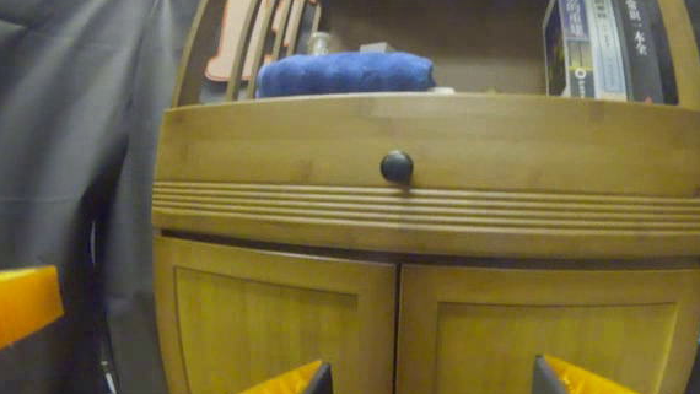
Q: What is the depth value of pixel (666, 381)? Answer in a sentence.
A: Judging by eye, pixel (666, 381) is 0.213 meters from the camera.
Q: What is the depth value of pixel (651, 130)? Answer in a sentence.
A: Judging by eye, pixel (651, 130) is 0.239 meters from the camera.
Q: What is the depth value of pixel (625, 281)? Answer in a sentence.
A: Judging by eye, pixel (625, 281) is 0.234 meters from the camera.
